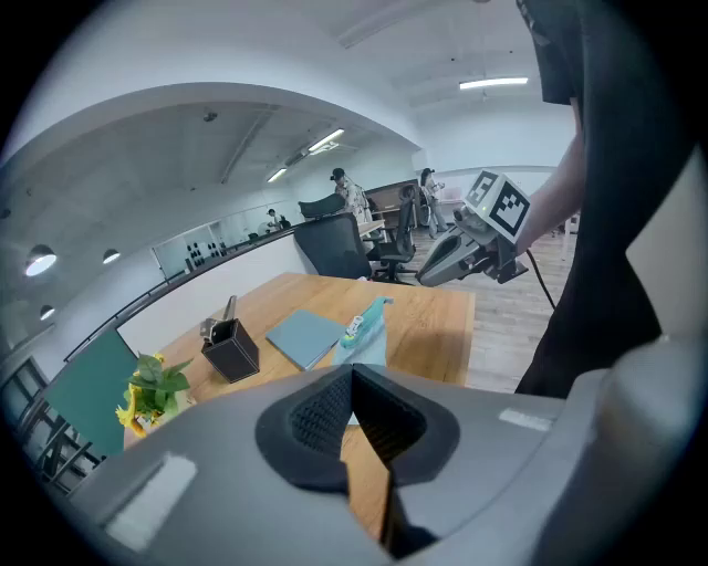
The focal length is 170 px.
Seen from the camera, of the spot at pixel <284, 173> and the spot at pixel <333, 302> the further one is the spot at pixel <284, 173>.
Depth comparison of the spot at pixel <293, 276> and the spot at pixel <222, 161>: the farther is the spot at pixel <222, 161>.
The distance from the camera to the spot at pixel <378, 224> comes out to 2.07 m.
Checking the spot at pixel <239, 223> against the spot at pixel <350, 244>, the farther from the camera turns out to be the spot at pixel <239, 223>.
